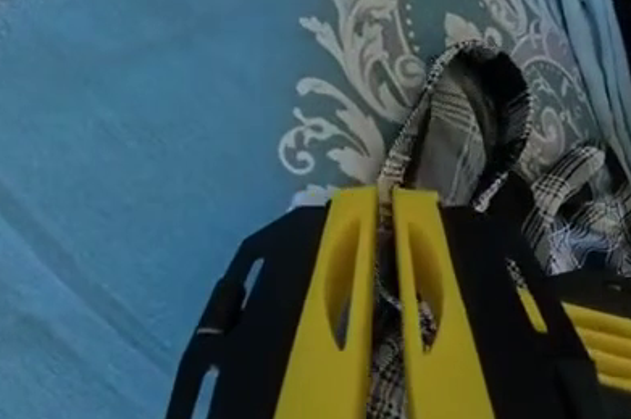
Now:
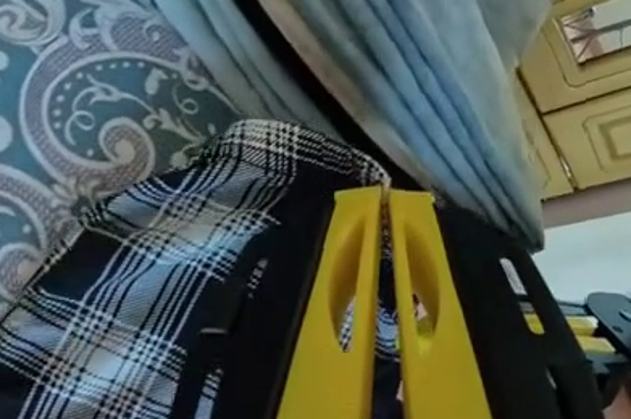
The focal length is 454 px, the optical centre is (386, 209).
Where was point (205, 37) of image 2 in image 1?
[593, 65]
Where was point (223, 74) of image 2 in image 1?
[595, 94]
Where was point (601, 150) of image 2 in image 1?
out of view
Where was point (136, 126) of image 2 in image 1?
[557, 116]
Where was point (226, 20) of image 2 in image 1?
[615, 58]
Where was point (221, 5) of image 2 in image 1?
[616, 47]
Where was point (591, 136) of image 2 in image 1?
out of view
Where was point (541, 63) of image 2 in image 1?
out of view
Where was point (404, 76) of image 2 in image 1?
out of view
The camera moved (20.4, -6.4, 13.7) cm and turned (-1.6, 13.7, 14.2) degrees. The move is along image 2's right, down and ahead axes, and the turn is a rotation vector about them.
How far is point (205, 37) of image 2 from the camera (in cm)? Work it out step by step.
Match in image 1: (593, 65)
Lens distortion: too large to triangulate
Depth ≈ 32.0 cm
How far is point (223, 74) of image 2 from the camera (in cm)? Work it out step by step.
Match in image 1: (595, 94)
Lens distortion: too large to triangulate
Depth ≈ 33.6 cm
